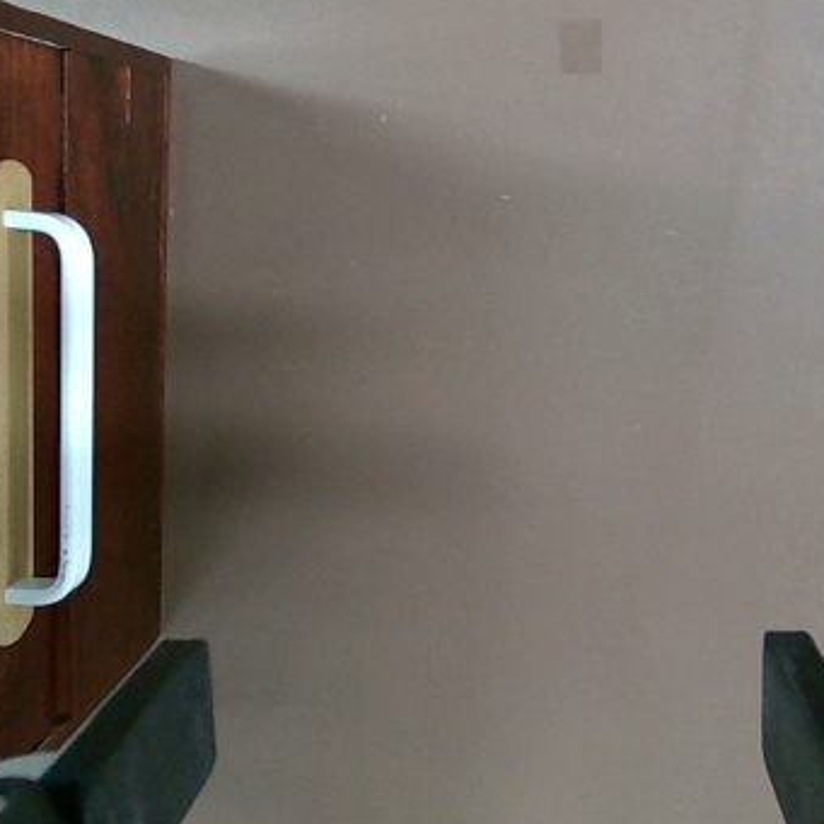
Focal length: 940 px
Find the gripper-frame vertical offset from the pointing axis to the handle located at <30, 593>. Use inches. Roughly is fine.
down by 4
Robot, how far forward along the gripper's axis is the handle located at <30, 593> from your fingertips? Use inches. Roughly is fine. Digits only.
9
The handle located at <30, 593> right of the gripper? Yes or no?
no
